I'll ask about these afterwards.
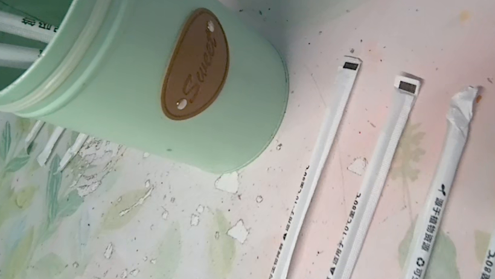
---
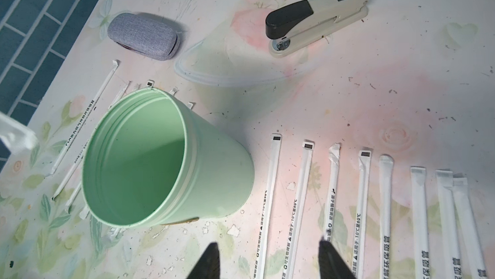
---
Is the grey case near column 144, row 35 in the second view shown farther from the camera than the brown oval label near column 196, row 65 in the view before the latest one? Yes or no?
yes
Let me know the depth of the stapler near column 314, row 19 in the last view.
31.5 centimeters
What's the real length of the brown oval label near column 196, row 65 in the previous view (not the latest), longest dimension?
5.6 centimeters
